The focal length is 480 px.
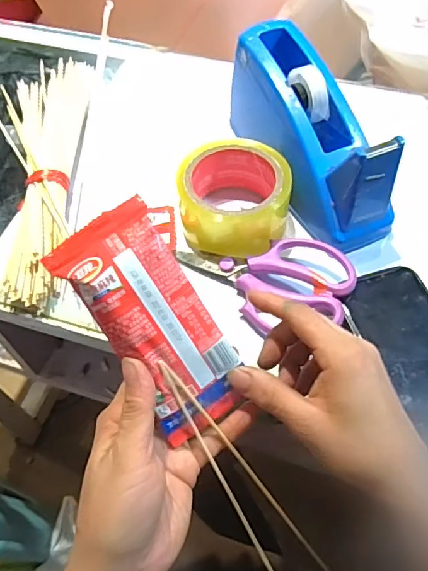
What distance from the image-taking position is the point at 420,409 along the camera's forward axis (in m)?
0.35

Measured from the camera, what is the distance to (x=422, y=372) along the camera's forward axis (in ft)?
1.18

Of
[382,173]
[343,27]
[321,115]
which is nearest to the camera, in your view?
[382,173]

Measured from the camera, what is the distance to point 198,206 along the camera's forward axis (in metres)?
0.41

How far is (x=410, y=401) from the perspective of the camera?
35.1 centimetres

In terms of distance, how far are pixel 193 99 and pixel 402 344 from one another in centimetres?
36.4

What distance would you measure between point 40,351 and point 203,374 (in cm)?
33.5

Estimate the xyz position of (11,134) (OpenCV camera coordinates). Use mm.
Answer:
(-219, -163, 526)

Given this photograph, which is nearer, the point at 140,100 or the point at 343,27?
the point at 140,100

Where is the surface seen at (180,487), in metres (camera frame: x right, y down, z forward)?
(-0.020, 0.119, 0.282)

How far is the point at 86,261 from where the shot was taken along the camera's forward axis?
0.26 m

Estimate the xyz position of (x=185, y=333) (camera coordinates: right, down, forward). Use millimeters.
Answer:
(-17, 27, 274)

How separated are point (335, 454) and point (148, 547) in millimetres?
111

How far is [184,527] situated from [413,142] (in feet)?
1.52

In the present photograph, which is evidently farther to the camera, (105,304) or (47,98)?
(47,98)

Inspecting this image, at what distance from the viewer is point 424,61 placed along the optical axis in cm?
68.5

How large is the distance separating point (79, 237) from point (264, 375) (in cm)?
13.2

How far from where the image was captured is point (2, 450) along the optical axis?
110.9 cm

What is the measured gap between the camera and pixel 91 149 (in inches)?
20.16

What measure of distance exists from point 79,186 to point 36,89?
16.8 cm

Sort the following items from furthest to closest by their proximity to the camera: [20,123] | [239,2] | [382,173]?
1. [239,2]
2. [20,123]
3. [382,173]

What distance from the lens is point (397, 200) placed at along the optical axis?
0.51 m

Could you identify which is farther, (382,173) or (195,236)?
(195,236)
